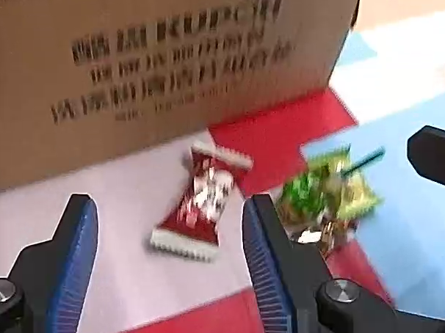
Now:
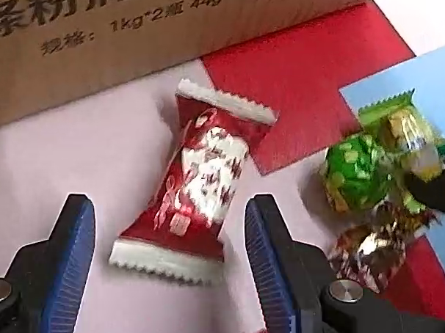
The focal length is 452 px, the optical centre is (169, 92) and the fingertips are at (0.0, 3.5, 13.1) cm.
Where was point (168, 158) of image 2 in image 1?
[185, 185]
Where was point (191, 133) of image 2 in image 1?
[199, 171]
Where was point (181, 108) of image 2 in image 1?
[193, 157]
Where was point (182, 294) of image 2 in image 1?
[192, 264]
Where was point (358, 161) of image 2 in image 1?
[298, 186]
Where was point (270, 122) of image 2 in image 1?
[248, 166]
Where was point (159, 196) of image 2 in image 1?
[179, 205]
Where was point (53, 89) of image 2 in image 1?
[119, 144]
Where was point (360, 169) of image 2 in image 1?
[300, 191]
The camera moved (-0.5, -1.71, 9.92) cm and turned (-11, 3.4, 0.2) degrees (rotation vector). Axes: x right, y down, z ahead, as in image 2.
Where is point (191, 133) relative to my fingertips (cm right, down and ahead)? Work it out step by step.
Same point in image 1: (199, 171)
Lens distortion: small
Without the rotation = (199, 171) rotated by (11, -3.4, -0.2) degrees = (172, 83)
Disparity in y = 83 - 133 = -50 px
Pixels from centre = 83 - 92 = -9 px
Depth = (focal length · move down - pixels from centre · move ahead) / disparity = (452 · (-1.71) - (-9) · 9.92) / (-50) = (-772.92 - (-89.28)) / (-50) = -683.64 / (-50) = 13.7 cm
Right of the camera = (x - centre x) · depth / focal length = (191 - 169) · 13.7 / 452 = 0.7 cm
Down from the camera = (y - centre y) · depth / focal length = (133 - 92) · 13.7 / 452 = 1.2 cm
From the fingertips = (right, down, depth) - fingertips = (0.7, 1.2, 13.7) - (0.0, 3.5, 13.1) = (0.7, -2.3, 0.6) cm
Between the fingers? no
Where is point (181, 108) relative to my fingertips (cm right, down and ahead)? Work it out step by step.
Same point in image 1: (193, 157)
Lens distortion: small
Without the rotation = (193, 157) rotated by (11, -3.4, -0.2) degrees = (166, 70)
Disparity in y = 70 - 108 = -38 px
Pixels from centre = 70 - 92 = -22 px
Depth = (focal length · move down - pixels from centre · move ahead) / disparity = (452 · (-1.71) - (-22) · 9.92) / (-38) = (-772.92 - (-218.24)) / (-38) = -554.68 / (-38) = 14.6 cm
Right of the camera = (x - centre x) · depth / focal length = (181 - 169) · 14.6 / 452 = 0.4 cm
Down from the camera = (y - centre y) · depth / focal length = (108 - 92) · 14.6 / 452 = 0.5 cm
From the fingertips = (right, down, depth) - fingertips = (0.4, 0.5, 14.6) - (0.0, 3.5, 13.1) = (0.4, -3.0, 1.5) cm
Between the fingers? no
